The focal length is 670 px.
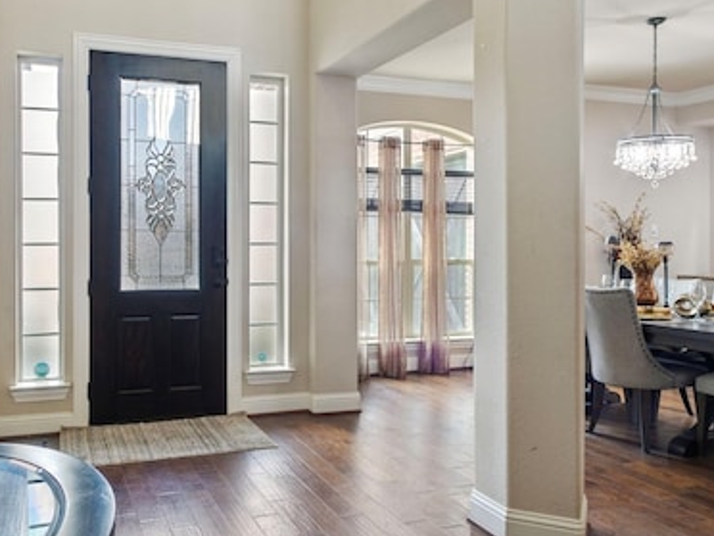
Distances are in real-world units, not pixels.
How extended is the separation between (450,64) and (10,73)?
346cm

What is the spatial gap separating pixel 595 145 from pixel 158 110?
4.57 metres

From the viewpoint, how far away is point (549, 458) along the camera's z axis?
282 cm

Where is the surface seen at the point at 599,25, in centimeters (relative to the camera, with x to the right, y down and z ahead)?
(171, -172, 481)

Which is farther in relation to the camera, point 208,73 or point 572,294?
point 208,73

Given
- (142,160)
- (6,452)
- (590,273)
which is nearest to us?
(6,452)

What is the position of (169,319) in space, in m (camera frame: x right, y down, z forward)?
(-1.28, 0.35, 4.51)

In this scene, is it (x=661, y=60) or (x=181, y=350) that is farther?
(x=661, y=60)

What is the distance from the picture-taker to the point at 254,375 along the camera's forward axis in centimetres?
480

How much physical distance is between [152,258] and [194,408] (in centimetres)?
108

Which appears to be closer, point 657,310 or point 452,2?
point 452,2

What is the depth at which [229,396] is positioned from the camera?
4701mm

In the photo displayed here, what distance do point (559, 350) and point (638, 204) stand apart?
15.7 feet

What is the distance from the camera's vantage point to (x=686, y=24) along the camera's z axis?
476cm

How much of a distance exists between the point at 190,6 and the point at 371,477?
3282mm

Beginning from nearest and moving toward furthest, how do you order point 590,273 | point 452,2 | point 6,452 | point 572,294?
point 6,452, point 572,294, point 452,2, point 590,273

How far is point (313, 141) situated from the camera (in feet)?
15.8

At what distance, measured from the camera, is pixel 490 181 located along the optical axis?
2.93 meters

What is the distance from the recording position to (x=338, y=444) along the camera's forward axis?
13.7 feet

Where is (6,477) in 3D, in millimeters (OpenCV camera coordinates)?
(-748, 445, 1397)

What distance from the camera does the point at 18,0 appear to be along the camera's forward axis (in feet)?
13.2

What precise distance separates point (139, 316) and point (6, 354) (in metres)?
0.84

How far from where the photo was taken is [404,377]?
6.21 m
